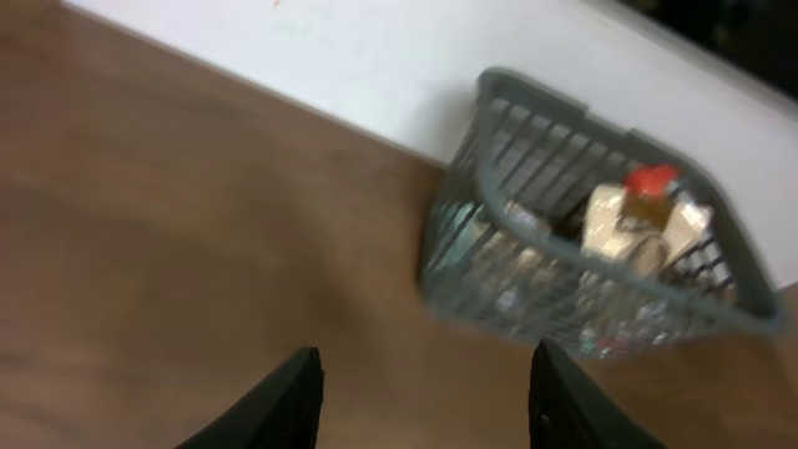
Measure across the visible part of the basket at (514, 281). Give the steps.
Physical span ≈ 35.4 cm
Edges: (575, 355), (653, 142)
Apparent span = √((653 - 575)² + (355 - 142)²) = 227 px
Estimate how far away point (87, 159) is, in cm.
55.3
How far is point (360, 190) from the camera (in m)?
0.71
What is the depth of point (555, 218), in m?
0.74
